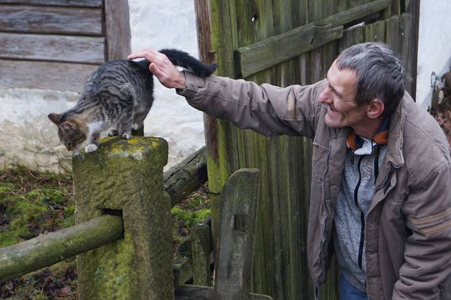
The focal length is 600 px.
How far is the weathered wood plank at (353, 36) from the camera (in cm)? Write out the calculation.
Opposite edges: (364, 22), (341, 51)
True size ≈ 24.4 cm
Size in pixels = √((364 - 341)² + (51 - 22)²) = 37 px
Distance = focal length · true size / size in pixels = 600 · 24.4 / 37 = 395.7 cm
